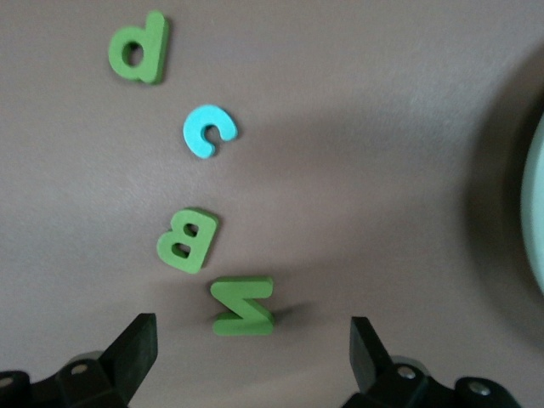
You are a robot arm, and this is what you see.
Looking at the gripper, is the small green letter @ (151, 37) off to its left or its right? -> left
